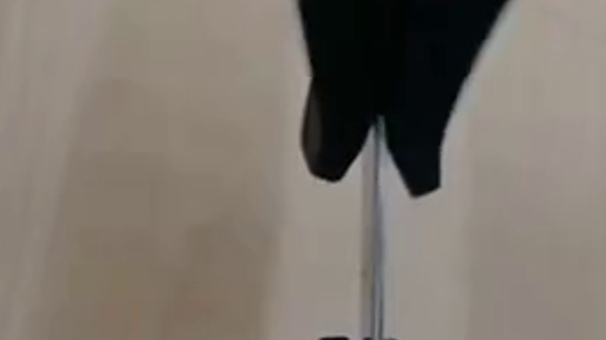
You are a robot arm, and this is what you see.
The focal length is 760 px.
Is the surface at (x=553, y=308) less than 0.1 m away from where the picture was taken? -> no
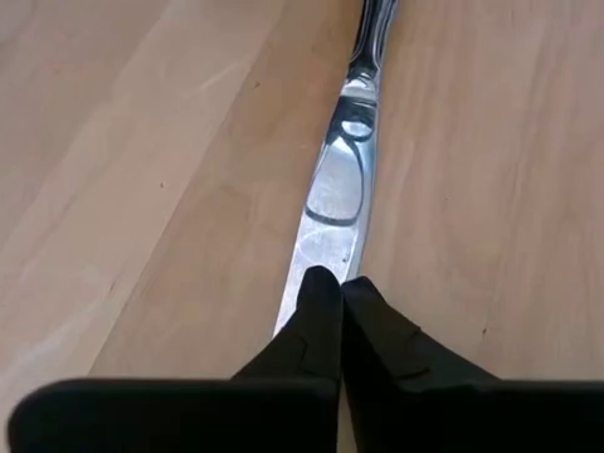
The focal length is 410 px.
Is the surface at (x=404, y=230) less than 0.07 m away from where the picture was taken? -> no
